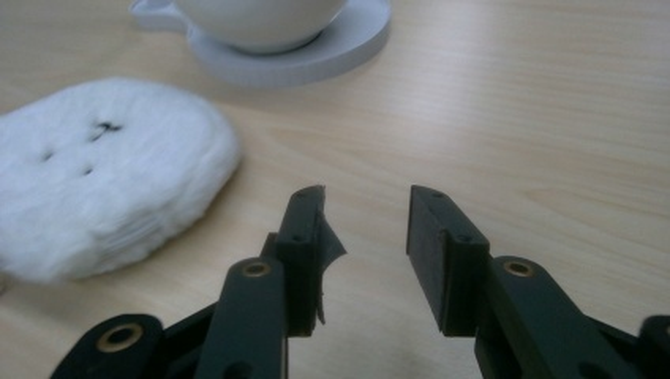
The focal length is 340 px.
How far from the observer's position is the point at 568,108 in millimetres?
204

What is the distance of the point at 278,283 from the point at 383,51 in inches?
9.14

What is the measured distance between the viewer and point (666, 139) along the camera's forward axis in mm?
184

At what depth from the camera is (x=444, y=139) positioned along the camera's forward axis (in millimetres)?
196

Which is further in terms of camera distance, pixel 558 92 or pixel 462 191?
pixel 558 92

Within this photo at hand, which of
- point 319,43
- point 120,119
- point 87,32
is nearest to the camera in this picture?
point 120,119

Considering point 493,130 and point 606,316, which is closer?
point 606,316

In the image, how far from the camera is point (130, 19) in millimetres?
329

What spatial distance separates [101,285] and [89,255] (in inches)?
0.72

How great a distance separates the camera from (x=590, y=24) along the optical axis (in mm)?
261

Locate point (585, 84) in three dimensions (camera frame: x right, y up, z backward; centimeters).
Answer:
(16.0, 6.7, -21.7)

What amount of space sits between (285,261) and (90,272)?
0.420 feet

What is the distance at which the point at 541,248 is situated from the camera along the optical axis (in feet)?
0.499

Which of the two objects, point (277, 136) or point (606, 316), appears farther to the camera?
point (277, 136)

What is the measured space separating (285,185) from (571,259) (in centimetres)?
13.8

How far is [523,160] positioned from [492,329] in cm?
14.1

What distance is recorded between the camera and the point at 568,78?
22.2 centimetres

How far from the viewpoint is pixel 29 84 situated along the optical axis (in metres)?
0.270

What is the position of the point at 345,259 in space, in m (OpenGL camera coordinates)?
(0.005, -0.032, -0.156)

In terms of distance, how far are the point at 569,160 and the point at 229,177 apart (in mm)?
183

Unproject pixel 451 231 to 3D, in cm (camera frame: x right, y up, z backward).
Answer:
(2.6, -0.9, -7.5)

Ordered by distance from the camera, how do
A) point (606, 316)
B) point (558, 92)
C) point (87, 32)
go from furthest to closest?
point (87, 32) → point (558, 92) → point (606, 316)

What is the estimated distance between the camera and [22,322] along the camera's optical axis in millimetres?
150
